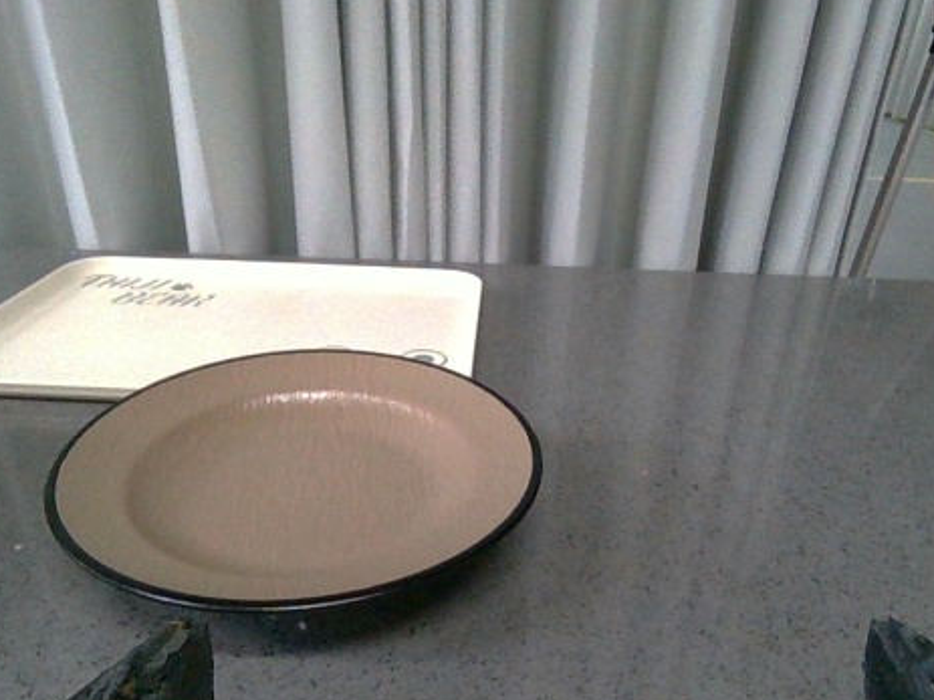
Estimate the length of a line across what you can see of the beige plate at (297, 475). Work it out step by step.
True size ≈ 21.1 cm
Edges: (47, 481), (539, 481)
Apparent size = 539 - 47 = 492 px
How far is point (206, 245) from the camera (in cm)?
77.9
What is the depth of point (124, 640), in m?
0.328
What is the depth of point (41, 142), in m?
0.784
